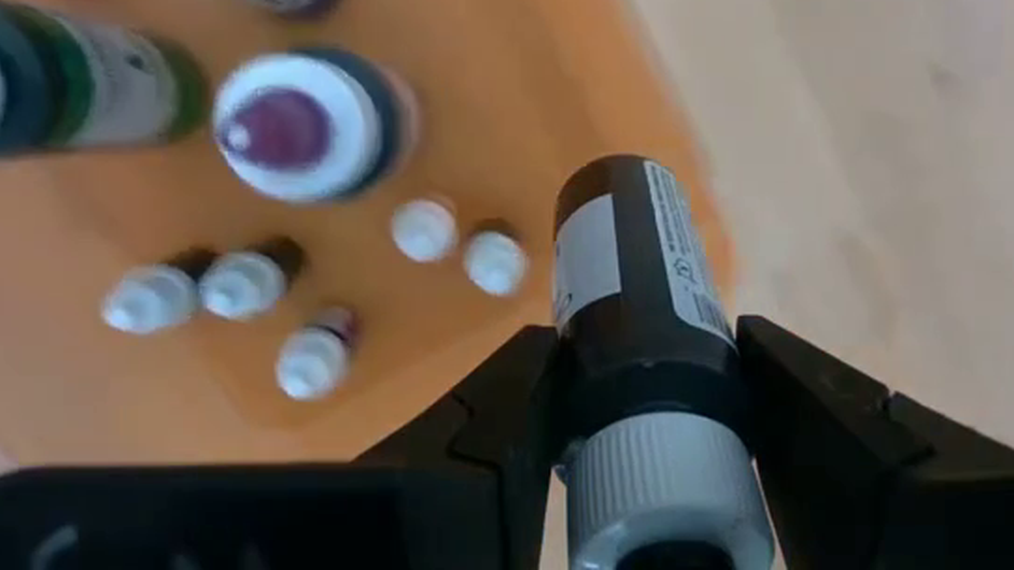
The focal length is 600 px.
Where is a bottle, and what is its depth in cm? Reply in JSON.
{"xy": [94, 85], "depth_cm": 13.8}
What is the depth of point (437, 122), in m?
0.21
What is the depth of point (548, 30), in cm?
20.8
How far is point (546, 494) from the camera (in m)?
0.08
